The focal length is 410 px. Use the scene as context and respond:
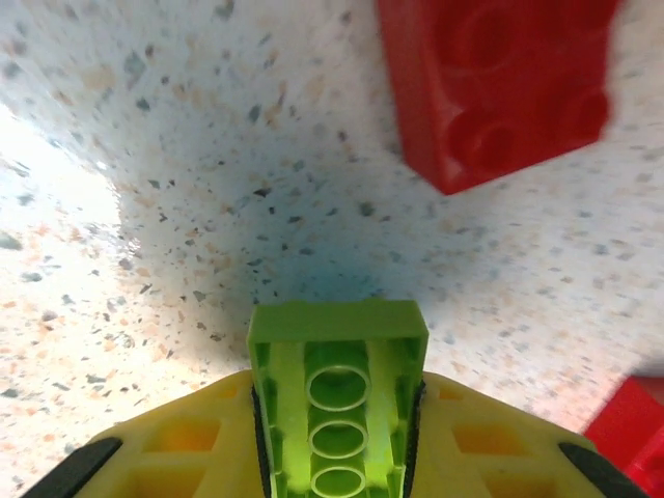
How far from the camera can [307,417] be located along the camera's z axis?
3.23 inches

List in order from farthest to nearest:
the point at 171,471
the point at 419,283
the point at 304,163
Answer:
the point at 419,283
the point at 304,163
the point at 171,471

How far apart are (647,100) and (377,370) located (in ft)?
0.284

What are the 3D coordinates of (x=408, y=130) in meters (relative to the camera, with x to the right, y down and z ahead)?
(0.014, -0.022, 0.076)

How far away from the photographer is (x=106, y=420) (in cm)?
10.1

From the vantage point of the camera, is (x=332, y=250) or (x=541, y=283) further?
(x=541, y=283)

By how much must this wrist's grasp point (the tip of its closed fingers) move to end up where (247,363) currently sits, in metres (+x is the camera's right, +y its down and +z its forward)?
(-0.023, -0.005, 0.010)

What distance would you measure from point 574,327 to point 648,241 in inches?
1.28

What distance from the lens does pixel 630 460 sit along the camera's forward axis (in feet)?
0.457

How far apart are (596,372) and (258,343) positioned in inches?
5.06

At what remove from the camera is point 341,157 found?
0.082 metres

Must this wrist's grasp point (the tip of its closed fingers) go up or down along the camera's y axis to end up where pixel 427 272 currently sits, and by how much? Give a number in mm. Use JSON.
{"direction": "up", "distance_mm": 28}

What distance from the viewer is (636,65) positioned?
87 mm

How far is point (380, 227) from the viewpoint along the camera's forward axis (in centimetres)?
9.2

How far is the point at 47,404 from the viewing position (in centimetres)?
9.5

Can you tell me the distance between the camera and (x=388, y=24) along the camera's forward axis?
67mm

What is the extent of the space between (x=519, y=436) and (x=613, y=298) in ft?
0.275

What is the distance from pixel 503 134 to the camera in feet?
0.217

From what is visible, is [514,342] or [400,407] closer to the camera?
[400,407]

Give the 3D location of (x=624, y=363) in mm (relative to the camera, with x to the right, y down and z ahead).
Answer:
(103, 41, 140)

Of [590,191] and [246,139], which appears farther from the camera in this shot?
[590,191]

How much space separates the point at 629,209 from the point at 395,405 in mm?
84

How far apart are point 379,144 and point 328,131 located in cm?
1.1

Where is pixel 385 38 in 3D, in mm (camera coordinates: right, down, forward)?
(9, -37, 71)

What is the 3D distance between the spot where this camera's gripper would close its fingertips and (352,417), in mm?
12

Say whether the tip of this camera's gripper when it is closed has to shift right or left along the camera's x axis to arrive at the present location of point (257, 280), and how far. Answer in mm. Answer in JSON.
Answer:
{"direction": "left", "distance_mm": 18}

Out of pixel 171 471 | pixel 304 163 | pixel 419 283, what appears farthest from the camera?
pixel 419 283
